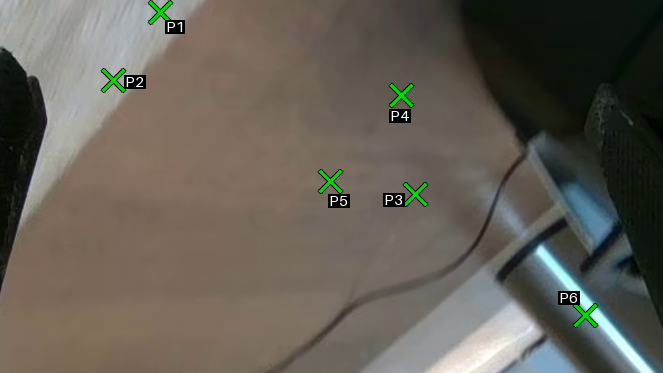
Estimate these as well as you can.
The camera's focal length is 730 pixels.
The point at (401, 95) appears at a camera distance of 61.7 centimetres.
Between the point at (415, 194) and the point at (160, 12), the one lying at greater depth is the point at (415, 194).
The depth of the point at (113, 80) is 39.1 centimetres.
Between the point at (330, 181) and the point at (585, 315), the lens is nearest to the point at (330, 181).
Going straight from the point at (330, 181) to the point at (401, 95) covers 10.3 centimetres.
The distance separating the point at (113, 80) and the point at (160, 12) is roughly 4.8 centimetres.
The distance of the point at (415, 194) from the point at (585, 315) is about 55.8 centimetres.
